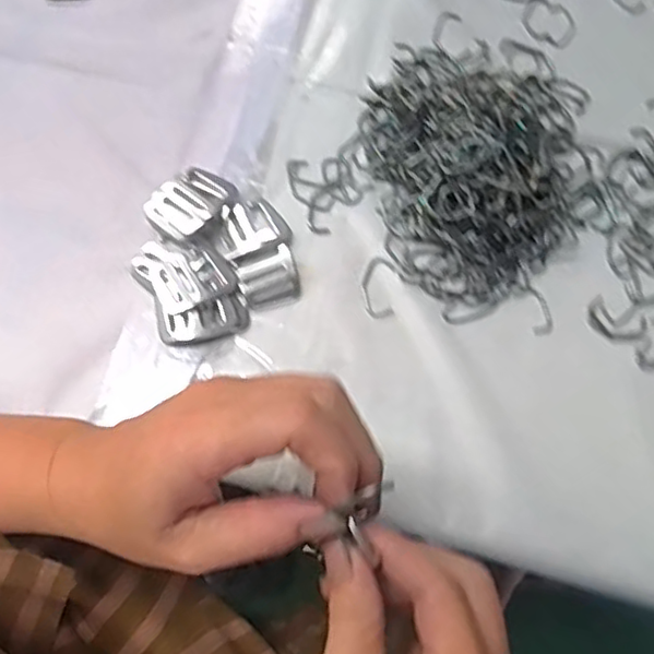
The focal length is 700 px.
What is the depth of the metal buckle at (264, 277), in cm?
41.9
